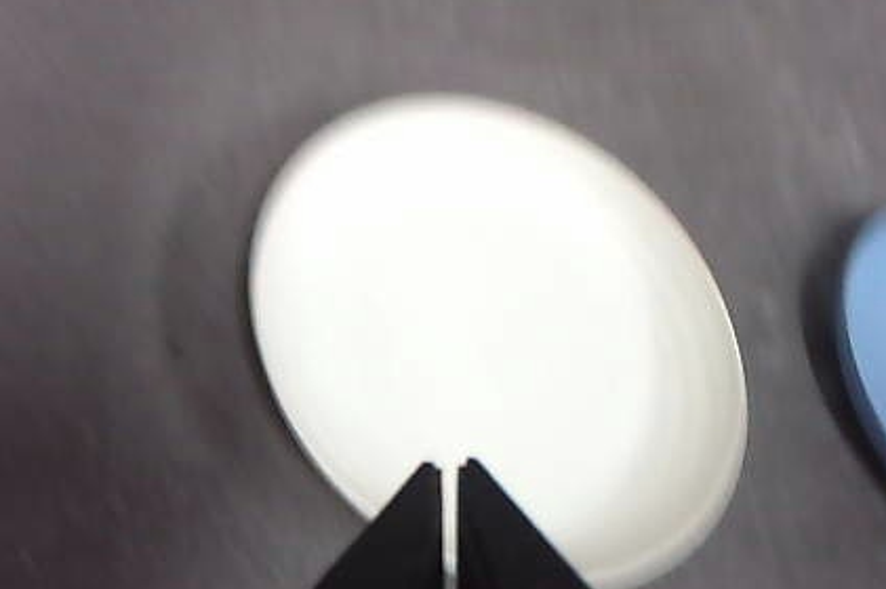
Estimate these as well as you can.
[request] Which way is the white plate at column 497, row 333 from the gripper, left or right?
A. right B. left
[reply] A
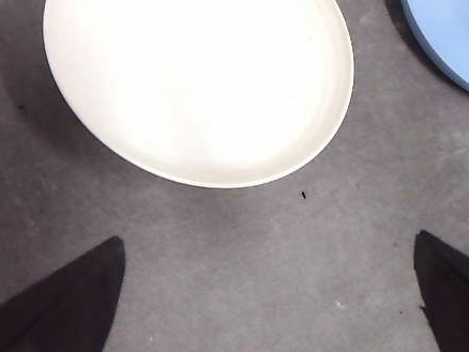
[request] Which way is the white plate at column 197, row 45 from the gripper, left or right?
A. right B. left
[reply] B
